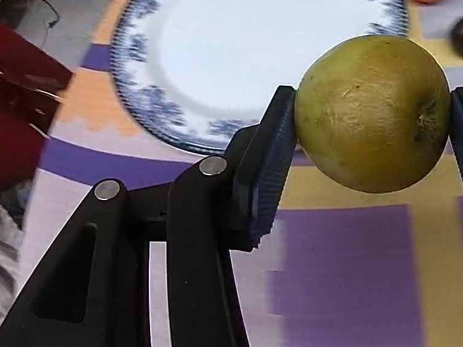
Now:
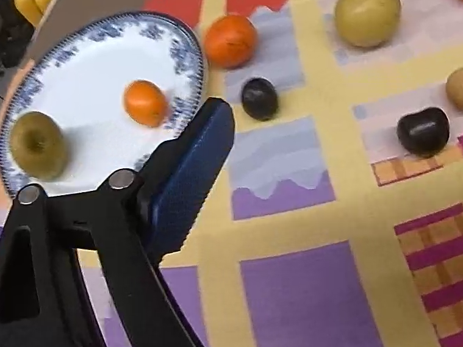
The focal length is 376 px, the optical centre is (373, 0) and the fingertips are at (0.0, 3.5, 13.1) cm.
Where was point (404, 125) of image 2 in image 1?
out of view
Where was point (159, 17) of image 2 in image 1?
out of view
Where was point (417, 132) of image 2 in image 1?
out of view
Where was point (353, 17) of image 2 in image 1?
out of view
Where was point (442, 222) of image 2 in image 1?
out of view
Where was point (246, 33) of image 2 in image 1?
out of view
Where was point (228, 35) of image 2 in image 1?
out of view
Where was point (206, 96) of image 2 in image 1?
[411, 26]
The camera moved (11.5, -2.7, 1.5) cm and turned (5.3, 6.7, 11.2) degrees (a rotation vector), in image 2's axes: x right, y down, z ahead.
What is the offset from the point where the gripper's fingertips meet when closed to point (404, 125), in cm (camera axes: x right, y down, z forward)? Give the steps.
Same point in image 1: out of view, so can't triangulate
Estimated depth ≈ 20.1 cm
Right of the camera ≈ 1.7 cm
Down from the camera ≈ 7.0 cm
From the fingertips = (right, down, depth) - fingertips = (1.7, 7.0, 20.1) - (0.0, 3.5, 13.1) = (1.7, 3.5, 7.0) cm
Would closing now pinch that exact spot? no
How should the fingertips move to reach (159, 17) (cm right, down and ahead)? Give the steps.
Same point in image 1: out of view, so can't triangulate
Estimated depth ≈ 30.0 cm
Right of the camera ≈ -19.3 cm
Down from the camera ≈ 1.5 cm
From the fingertips = (right, down, depth) - fingertips = (-19.3, 1.5, 30.0) - (0.0, 3.5, 13.1) = (-19.3, -2.0, 16.9) cm
Would closing now pinch that exact spot? no
